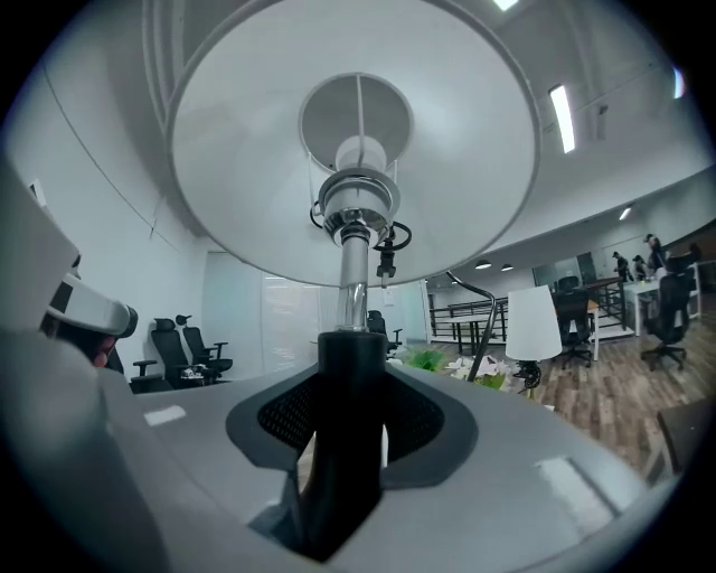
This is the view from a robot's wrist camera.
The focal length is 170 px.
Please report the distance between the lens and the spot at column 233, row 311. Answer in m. 2.495m
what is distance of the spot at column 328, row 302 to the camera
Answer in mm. 3352mm
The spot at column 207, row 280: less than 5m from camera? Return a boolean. True
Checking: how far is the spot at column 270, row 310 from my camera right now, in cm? 279.6cm
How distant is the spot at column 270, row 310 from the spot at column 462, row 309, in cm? 504.7cm
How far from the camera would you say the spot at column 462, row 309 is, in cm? 457.2cm
